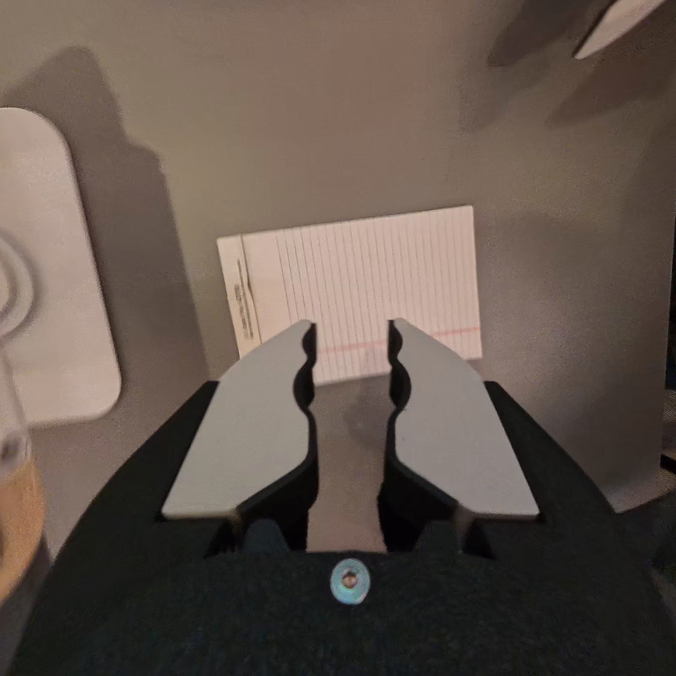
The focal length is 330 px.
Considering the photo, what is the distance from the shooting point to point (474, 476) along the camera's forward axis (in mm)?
66

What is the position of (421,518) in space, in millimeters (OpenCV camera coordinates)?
(18, 38, 69)

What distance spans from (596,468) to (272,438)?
0.373 m

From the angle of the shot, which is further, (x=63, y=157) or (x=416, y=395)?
(x=63, y=157)

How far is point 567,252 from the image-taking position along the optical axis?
0.926ft

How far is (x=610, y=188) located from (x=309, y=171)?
0.254m

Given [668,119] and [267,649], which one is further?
[668,119]

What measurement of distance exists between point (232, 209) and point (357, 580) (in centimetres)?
27.0

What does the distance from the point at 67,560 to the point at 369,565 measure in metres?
0.050

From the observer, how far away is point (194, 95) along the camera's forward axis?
255 millimetres

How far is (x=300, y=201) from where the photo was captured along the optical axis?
0.882 ft

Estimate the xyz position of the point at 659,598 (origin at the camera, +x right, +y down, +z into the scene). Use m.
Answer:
(0.049, 0.040, 0.047)

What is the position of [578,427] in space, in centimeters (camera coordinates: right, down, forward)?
(23.1, 8.6, 30.5)

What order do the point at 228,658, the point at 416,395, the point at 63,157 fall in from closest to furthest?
the point at 228,658
the point at 416,395
the point at 63,157

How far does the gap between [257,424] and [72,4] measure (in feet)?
1.101

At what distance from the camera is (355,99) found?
0.260 meters

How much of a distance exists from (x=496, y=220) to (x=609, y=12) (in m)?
0.125

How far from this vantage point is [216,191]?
0.871ft

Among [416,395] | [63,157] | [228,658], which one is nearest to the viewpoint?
[228,658]

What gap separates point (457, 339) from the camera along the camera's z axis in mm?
288

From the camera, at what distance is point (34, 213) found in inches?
10.21

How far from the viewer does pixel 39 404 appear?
0.280m
